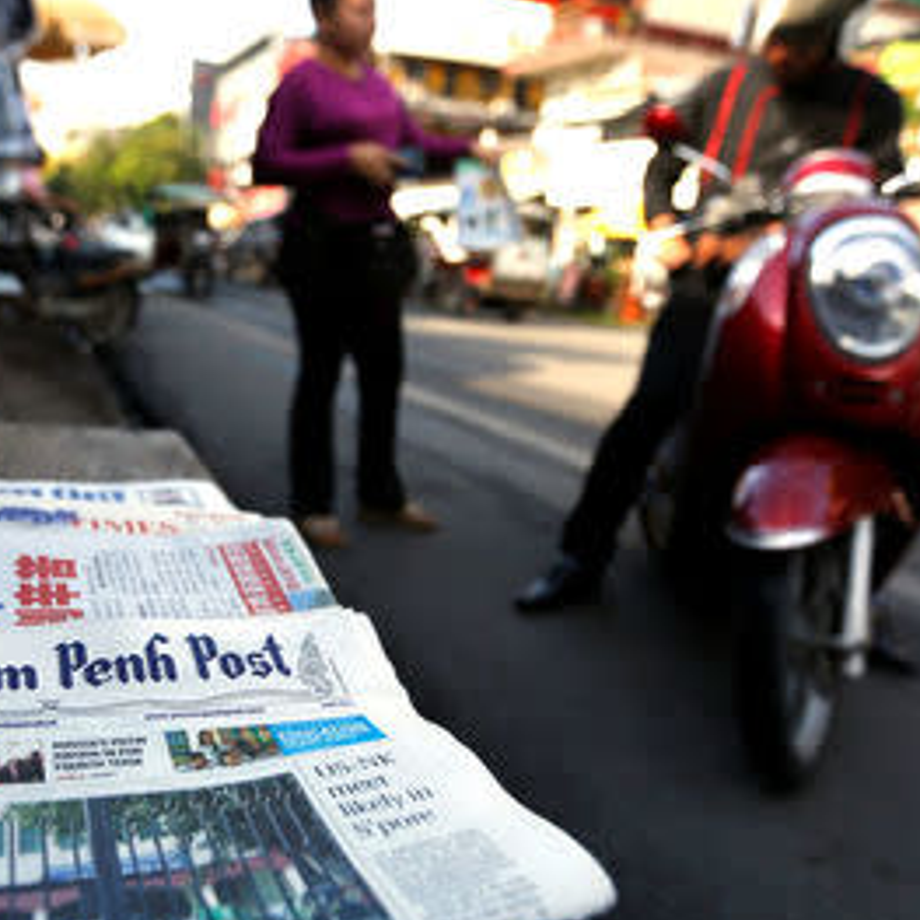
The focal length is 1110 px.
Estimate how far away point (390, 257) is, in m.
2.795
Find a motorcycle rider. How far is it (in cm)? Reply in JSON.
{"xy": [760, 148], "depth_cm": 238.8}
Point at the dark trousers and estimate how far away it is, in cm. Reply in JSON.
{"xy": [337, 330], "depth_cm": 284.6}
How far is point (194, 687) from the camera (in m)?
1.114
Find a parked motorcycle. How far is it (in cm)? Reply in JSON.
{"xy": [816, 425], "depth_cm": 180.5}
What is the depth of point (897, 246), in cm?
175.7
